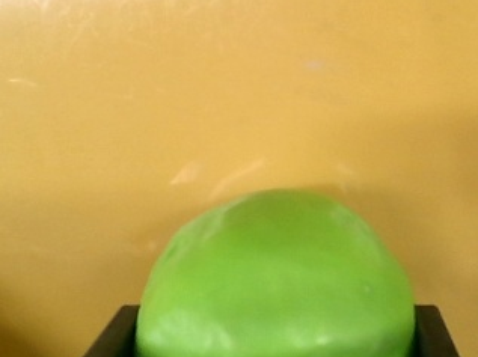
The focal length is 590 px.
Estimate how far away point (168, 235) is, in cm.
18.9
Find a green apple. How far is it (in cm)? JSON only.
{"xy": [276, 318], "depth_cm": 12.8}
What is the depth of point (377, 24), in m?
0.179
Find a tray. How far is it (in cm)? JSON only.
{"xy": [125, 0], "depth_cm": 17.9}
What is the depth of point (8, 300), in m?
0.192
